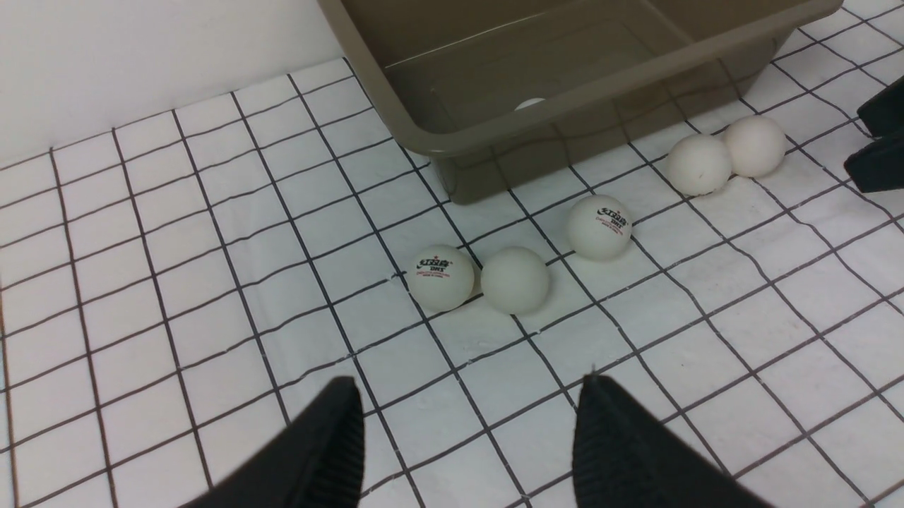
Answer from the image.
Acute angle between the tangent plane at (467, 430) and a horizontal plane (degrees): 0
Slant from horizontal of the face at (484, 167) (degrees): 76
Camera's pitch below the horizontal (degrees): 53
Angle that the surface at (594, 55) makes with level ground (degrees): 1
